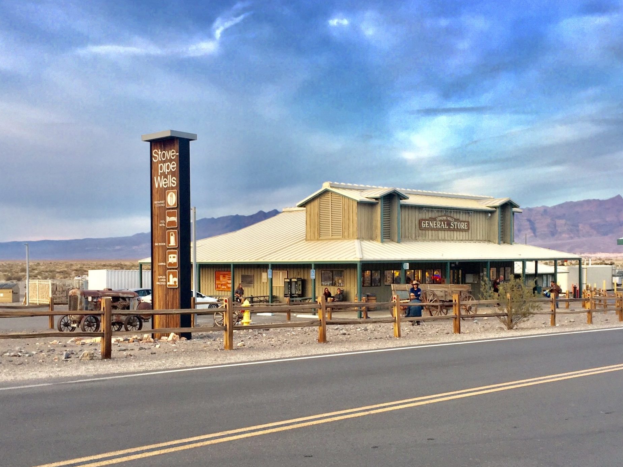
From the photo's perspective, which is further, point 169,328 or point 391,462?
point 169,328

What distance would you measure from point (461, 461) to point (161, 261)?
14952mm

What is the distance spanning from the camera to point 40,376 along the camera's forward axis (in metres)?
11.8

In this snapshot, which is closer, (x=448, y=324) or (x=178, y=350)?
(x=178, y=350)

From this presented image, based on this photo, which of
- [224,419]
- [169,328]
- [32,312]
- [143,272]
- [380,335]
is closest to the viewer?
[224,419]

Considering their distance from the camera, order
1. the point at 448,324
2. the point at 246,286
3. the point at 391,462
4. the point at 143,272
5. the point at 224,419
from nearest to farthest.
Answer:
the point at 391,462, the point at 224,419, the point at 448,324, the point at 246,286, the point at 143,272

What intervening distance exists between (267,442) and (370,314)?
24.7 metres

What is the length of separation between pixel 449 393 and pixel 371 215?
26.0 metres

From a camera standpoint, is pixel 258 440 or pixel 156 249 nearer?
pixel 258 440

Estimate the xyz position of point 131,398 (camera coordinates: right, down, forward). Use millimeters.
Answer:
(-2548, 2333, 9689)

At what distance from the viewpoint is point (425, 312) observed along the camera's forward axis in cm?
2962

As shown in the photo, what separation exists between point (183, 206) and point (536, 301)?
11.8 meters

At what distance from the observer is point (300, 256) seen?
105ft

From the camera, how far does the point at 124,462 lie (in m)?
6.48

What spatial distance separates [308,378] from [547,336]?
1051 cm

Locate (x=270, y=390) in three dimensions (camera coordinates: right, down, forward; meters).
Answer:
(-0.61, 2.37, 10.27)

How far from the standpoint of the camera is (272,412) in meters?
8.71

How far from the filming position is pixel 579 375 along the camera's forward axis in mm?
11737

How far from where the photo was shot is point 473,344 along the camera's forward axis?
55.0 ft

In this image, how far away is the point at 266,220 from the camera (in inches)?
1823

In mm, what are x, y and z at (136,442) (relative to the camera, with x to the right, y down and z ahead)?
(-1842, 2198, 7207)

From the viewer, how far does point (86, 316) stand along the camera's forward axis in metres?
22.5

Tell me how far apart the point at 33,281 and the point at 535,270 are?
103 ft
